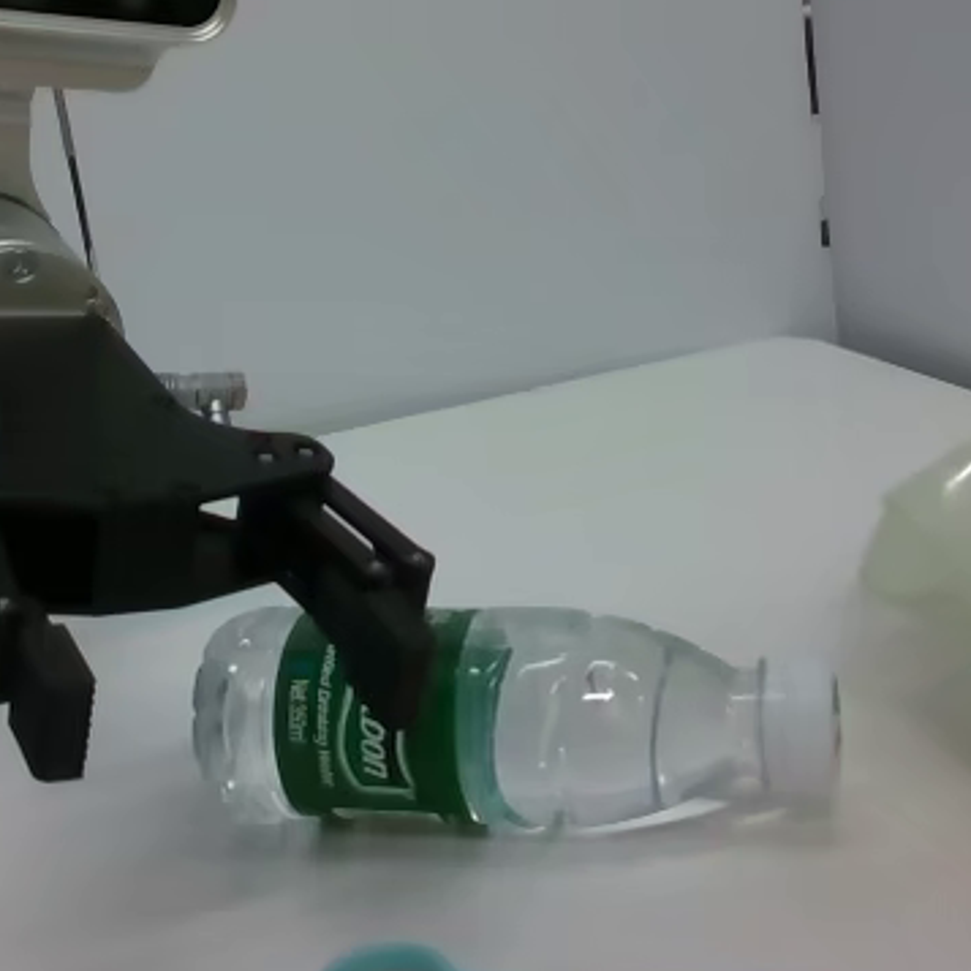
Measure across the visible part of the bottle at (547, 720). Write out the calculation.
True size ≈ 17.7 cm
Edges: (196, 717), (838, 723)
Apparent size = √((838 − 196)² + (723 − 717)²) = 642 px
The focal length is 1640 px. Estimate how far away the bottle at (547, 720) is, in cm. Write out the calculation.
Depth = focal length × true size / apparent size = 1640 × 17.7 / 642 = 45.2 cm
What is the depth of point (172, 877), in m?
0.47
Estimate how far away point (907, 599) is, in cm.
48.0
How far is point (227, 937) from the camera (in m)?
0.44
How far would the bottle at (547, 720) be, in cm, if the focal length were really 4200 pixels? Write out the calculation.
Depth = focal length × true size / apparent size = 4200 × 17.7 / 642 = 115.8 cm
